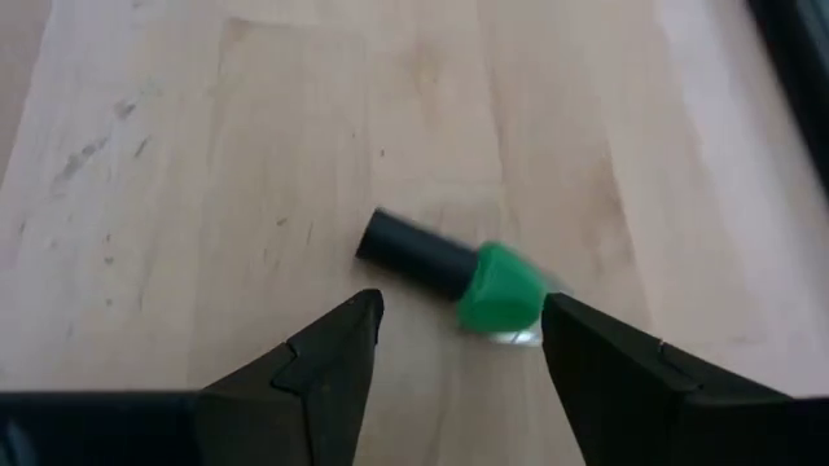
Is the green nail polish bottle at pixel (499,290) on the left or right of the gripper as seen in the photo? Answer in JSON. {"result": "right"}
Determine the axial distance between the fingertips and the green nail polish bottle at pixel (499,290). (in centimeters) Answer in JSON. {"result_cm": 0.8}
